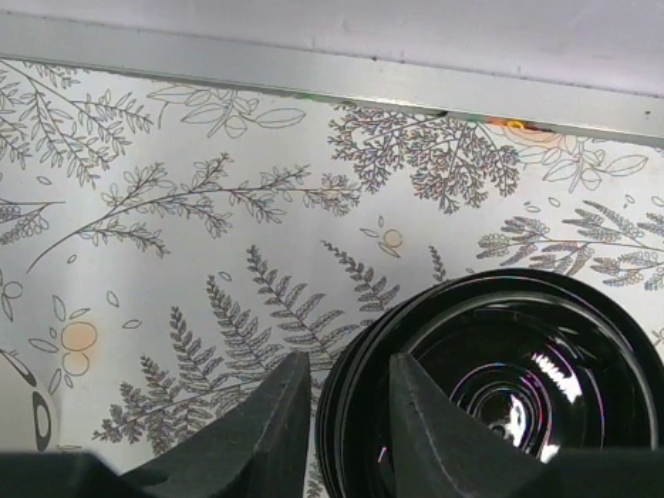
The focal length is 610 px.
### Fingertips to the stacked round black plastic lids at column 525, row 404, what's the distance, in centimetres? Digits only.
5.1

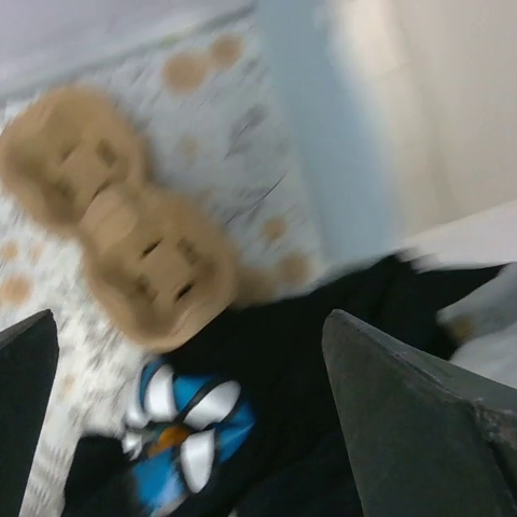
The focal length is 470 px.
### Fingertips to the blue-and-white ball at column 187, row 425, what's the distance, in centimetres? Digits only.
23.3

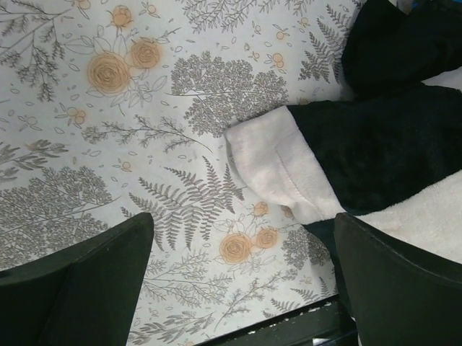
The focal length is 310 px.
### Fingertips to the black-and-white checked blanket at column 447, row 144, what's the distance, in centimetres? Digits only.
21.9

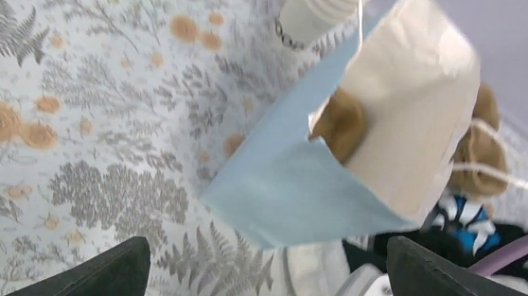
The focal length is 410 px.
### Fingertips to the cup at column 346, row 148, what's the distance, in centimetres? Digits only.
40.8

